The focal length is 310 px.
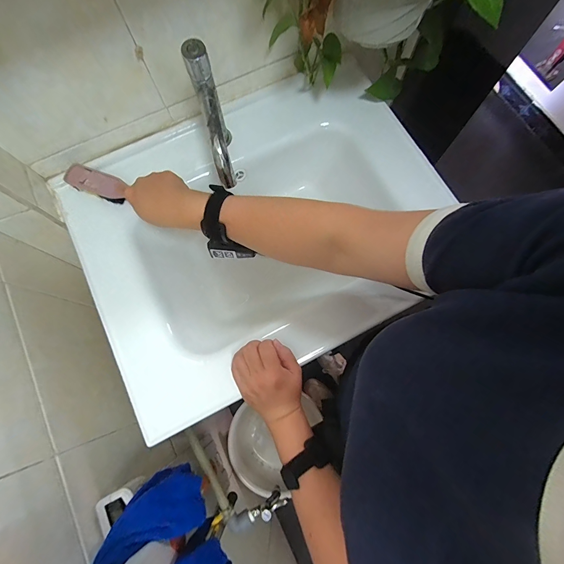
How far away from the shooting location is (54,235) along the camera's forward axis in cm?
55.2

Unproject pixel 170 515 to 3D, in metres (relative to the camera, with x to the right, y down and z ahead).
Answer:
(-0.138, 0.290, 0.382)

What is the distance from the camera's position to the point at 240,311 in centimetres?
58.4

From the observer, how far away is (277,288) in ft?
2.03

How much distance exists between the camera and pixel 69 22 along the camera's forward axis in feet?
1.22

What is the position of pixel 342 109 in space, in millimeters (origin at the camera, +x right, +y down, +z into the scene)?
(112, -320, 572)

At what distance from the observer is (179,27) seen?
1.415 feet

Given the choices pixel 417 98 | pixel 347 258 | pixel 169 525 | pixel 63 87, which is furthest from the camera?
pixel 417 98

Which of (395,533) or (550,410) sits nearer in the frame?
(550,410)

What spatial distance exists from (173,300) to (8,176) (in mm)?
288

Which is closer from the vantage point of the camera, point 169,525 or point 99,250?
point 169,525

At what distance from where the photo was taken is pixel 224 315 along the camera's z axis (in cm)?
56.8

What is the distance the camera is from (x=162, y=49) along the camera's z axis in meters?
0.44

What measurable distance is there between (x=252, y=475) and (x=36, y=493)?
2.726 ft

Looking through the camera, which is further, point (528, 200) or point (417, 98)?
point (417, 98)

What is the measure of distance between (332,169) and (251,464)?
974mm

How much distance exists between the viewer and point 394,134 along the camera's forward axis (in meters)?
0.56

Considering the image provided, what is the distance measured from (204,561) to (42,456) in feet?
0.80

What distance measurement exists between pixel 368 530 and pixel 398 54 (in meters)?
0.70

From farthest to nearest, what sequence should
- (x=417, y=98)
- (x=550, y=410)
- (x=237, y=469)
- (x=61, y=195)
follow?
(x=237, y=469) > (x=417, y=98) > (x=61, y=195) > (x=550, y=410)

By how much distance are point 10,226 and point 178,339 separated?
325 millimetres

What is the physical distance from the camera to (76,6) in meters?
0.36

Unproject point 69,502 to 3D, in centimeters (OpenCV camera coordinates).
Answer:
(-25.1, 26.1, 36.3)
